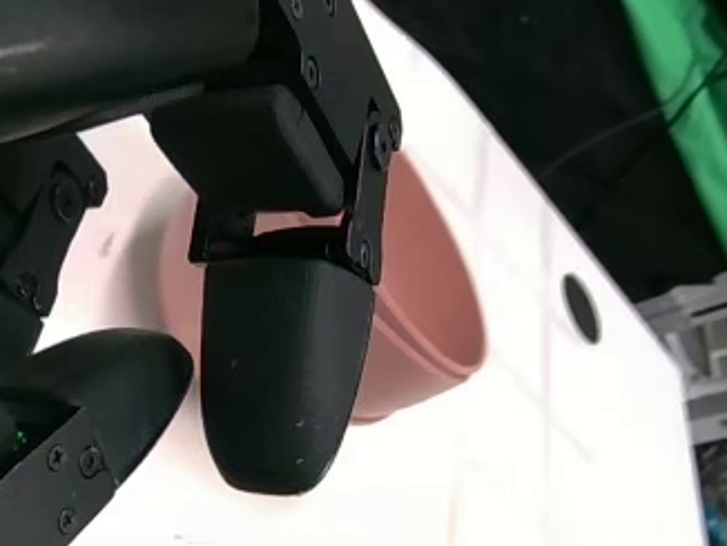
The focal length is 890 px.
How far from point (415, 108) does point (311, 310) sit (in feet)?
1.556

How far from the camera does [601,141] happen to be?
968 millimetres

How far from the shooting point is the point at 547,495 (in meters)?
0.540

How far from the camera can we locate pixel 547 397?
0.594 meters

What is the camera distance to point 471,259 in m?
0.575

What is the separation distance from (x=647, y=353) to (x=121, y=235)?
0.587m

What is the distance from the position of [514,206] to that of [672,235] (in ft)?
1.481

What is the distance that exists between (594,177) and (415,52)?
433 millimetres

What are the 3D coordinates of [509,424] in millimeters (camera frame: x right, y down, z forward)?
(85, 90, 534)

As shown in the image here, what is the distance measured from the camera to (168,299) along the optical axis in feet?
1.056

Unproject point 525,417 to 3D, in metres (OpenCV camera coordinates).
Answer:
(0.098, 0.089, 0.555)

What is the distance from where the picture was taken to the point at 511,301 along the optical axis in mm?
605

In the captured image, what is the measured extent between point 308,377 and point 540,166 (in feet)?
2.928

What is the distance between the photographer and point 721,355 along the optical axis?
114.59 inches

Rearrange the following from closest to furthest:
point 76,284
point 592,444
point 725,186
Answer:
point 76,284 < point 592,444 < point 725,186

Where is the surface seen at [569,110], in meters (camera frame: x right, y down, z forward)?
(0.211, -0.168, 0.940)

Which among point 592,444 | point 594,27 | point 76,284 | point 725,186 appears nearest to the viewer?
point 76,284

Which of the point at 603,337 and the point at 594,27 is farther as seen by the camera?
the point at 594,27

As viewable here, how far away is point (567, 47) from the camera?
889 mm

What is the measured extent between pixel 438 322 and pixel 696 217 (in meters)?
0.764

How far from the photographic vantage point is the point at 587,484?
1.943 ft

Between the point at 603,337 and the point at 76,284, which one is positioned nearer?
the point at 76,284

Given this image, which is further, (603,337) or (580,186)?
(580,186)
